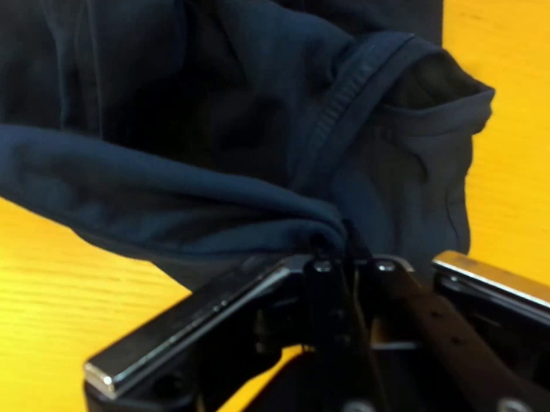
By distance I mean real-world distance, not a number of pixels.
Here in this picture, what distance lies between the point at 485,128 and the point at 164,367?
237 millimetres

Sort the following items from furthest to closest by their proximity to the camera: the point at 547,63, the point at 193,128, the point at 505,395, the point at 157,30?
the point at 547,63
the point at 193,128
the point at 157,30
the point at 505,395

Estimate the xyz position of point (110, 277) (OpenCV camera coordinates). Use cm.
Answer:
(-9.7, 4.2, 25.0)

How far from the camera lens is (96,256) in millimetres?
245

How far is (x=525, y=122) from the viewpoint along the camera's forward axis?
0.262 meters

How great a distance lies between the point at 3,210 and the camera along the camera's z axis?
0.229m

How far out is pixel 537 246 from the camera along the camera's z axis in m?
0.291

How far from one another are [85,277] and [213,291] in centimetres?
16.3

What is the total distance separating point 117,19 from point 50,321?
0.176 metres

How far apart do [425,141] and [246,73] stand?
0.318ft

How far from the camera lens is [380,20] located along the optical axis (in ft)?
0.736

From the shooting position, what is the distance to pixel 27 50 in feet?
0.670

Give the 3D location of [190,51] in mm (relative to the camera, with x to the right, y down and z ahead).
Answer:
(-42, -76, 212)

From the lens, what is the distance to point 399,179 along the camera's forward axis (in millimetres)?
232

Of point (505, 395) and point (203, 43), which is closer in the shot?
point (505, 395)

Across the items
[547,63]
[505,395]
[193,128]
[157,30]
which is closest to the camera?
[505,395]

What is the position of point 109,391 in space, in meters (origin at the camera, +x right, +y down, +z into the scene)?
(-0.032, 0.036, 0.082)

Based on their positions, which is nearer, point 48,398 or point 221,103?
point 221,103

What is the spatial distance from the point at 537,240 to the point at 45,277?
1.011 feet

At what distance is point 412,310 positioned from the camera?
4.04 inches

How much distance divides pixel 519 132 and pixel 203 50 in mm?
192

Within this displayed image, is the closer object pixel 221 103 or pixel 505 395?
pixel 505 395

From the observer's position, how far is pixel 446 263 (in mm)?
128
